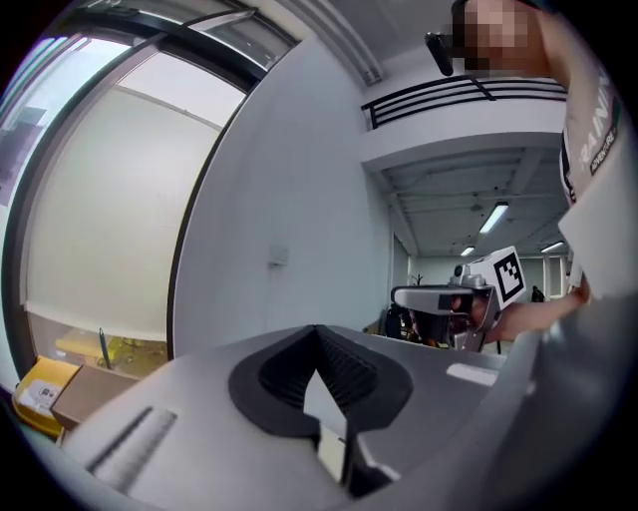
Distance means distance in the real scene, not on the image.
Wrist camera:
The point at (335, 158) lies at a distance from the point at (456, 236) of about four hundred fifty-nine centimetres.
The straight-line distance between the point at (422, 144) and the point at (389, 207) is one hundred twenty-eight centimetres.
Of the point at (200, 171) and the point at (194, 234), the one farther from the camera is the point at (200, 171).
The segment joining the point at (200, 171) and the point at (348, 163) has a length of one hundred fifteen centimetres.
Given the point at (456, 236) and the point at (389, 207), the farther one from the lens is the point at (456, 236).
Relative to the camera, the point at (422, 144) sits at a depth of one hundred ten centimetres.
